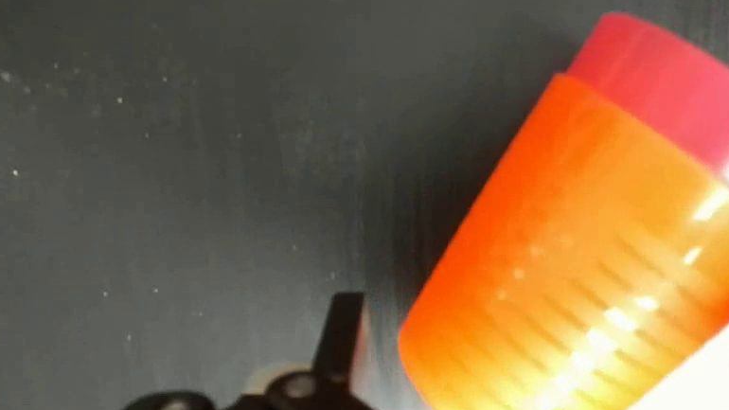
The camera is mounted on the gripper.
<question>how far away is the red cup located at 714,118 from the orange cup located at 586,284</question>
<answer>About 0.041 m.</answer>
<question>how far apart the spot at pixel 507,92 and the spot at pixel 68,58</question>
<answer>0.136 m or so.</answer>
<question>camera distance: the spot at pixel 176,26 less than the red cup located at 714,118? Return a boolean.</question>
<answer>False</answer>
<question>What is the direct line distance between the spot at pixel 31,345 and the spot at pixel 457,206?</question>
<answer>It's about 0.145 m.</answer>
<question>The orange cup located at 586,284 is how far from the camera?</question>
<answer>I'd say 0.140 m.</answer>
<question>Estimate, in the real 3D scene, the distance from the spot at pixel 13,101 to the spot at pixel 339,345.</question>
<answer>Looks like 0.155 m.</answer>
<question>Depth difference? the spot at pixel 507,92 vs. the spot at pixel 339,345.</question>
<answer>My estimate is 0.082 m.</answer>
